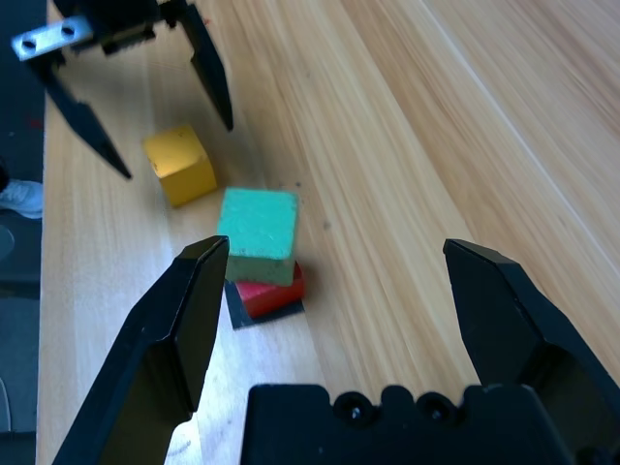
<question>Farther one, pixel (461, 162) or pixel (149, 435)?
a) pixel (149, 435) b) pixel (461, 162)</question>
<answer>b</answer>
<question>Farther one, pixel (411, 176) or pixel (154, 322)?
a) pixel (411, 176) b) pixel (154, 322)</question>
<answer>a</answer>
<question>Farther one, pixel (426, 289) or pixel (470, 176)?
a) pixel (426, 289) b) pixel (470, 176)</question>
<answer>b</answer>
<question>i need the depth for pixel (396, 182)
a) 312 mm b) 2172 mm c) 1137 mm d) 595 mm</question>
<answer>a</answer>
<question>Based on this photo, what's the distance between pixel (461, 162) and pixel (154, 322)?
a) 301 mm b) 828 mm c) 499 mm</question>
<answer>a</answer>
